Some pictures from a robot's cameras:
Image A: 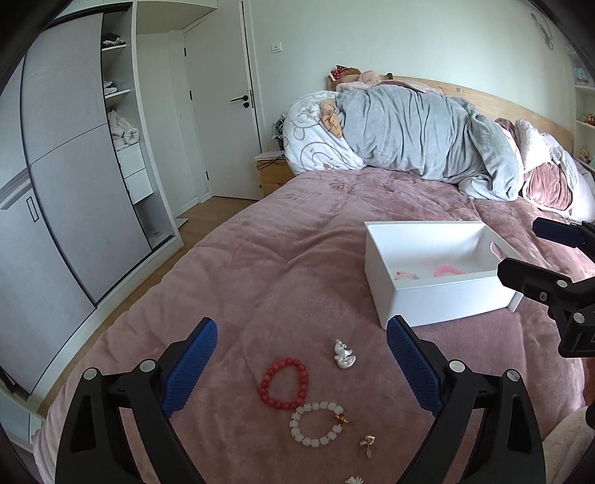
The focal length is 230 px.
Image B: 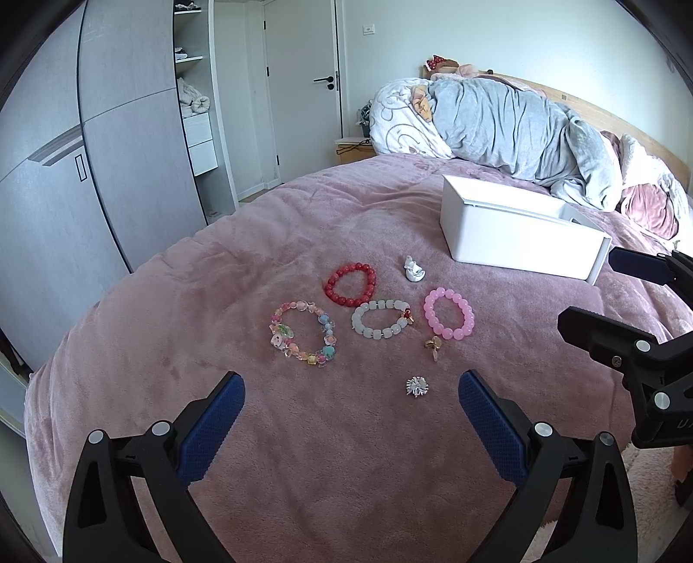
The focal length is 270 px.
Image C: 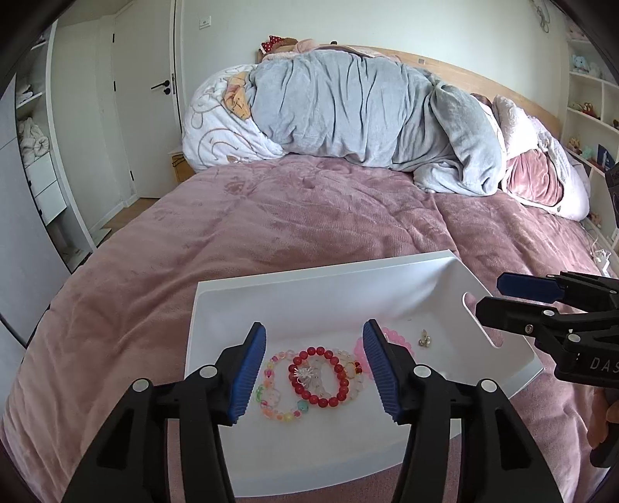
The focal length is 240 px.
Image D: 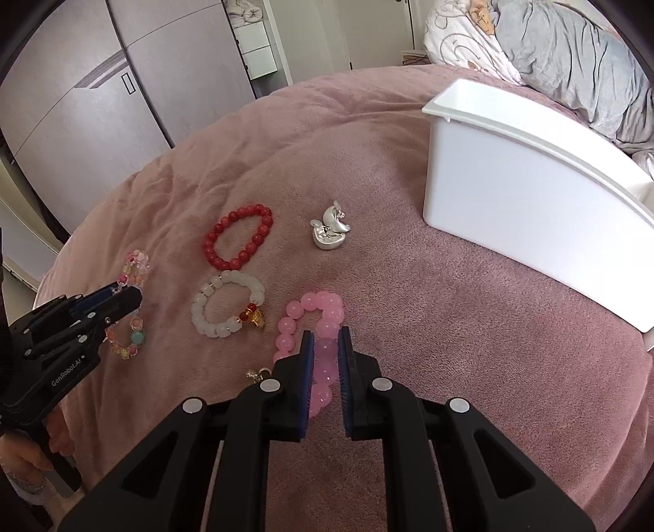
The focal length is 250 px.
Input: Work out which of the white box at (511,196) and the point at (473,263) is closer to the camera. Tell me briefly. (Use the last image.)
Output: The white box at (511,196) is nearer.
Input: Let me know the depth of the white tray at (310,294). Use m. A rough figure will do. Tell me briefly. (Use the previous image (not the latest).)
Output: 0.23 m or so.
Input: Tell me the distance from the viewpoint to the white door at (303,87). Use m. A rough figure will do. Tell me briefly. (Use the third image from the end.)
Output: Roughly 1.64 m.
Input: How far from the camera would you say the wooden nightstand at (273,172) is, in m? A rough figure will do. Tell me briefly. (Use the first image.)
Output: It's 1.46 m away.
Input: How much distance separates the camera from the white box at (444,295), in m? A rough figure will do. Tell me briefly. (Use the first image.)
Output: The depth is 0.27 m.
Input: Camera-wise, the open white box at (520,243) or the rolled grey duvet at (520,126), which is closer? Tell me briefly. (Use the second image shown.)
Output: Looks like the open white box.
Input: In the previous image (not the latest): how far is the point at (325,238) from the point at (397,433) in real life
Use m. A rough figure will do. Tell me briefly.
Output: I get 0.33 m.
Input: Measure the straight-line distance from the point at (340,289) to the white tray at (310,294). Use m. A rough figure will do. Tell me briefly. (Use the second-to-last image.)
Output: 0.03 m
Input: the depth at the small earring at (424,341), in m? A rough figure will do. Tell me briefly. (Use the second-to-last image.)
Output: Estimated at 0.27 m.
